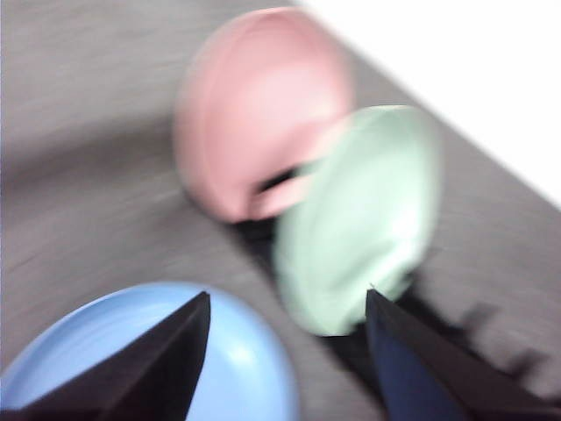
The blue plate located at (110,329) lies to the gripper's left.
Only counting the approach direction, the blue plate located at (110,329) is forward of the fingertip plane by 0.158 metres.
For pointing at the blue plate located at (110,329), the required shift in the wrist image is down.
